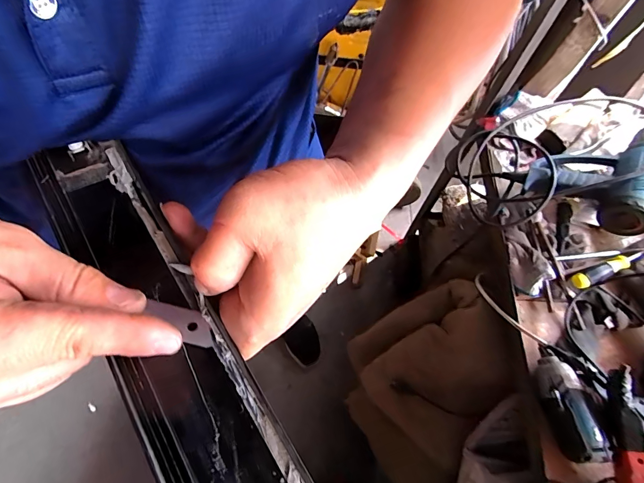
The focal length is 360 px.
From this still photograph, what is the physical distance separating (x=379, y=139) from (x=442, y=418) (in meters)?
0.70

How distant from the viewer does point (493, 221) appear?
0.70 m

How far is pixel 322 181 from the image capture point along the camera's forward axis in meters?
0.18

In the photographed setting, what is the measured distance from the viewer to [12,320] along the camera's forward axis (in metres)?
0.13

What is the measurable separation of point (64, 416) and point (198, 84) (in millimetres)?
1268

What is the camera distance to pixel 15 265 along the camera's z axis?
0.490 feet

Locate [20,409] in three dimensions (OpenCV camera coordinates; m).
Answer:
(-0.862, 0.478, 0.964)

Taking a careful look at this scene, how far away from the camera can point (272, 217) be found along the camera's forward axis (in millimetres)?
169

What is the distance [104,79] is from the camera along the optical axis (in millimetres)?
172

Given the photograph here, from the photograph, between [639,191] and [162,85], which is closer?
[162,85]

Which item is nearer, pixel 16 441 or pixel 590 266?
pixel 590 266

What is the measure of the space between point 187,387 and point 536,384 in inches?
22.90

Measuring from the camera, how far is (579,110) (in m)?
0.76

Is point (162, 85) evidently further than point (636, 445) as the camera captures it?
No

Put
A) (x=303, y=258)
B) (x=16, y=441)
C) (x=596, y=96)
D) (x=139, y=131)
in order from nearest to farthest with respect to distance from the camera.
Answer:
(x=303, y=258), (x=139, y=131), (x=596, y=96), (x=16, y=441)

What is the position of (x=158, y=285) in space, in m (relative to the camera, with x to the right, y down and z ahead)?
(-0.093, 0.025, 0.197)

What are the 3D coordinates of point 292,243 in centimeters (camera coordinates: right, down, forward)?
(-1.5, 0.1, 17.1)

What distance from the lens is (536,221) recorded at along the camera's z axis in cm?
67.4

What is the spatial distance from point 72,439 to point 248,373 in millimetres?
1218

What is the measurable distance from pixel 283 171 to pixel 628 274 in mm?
710

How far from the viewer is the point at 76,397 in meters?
1.07

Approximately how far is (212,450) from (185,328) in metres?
0.06

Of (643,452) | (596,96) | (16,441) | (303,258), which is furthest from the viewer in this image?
(16,441)
